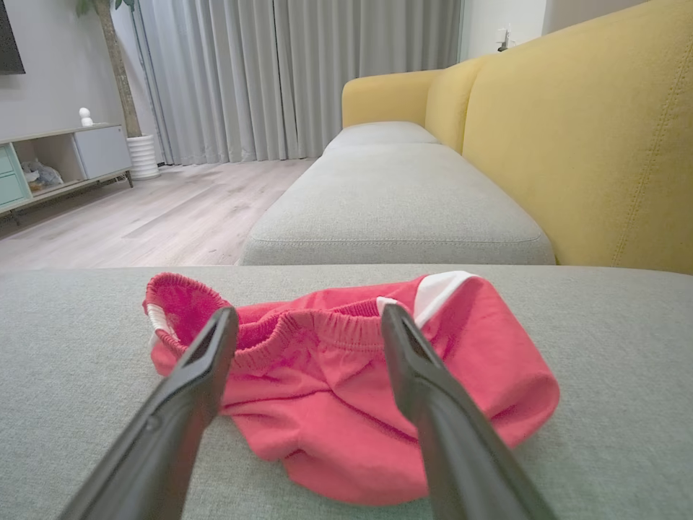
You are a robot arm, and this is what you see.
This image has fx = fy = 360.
How far off is the shorts located at <348, 404> from whoever took this picture? Use a full sentence.
From the lens, the shorts located at <348, 404> is about 17.3 cm away.
Would you say pixel <598, 287> sits under 16 cm away from the camera?
No.
So how far away from us is pixel <520, 335> in this picture? Use a full sentence.
In camera coordinates, pixel <520, 335> has a depth of 18.0 cm.
quick q: pixel <425, 83> under 400 cm from the cam?
Yes.
Determine whether pixel <390, 150> is positioned farther from the camera than pixel <112, 162>.
No.
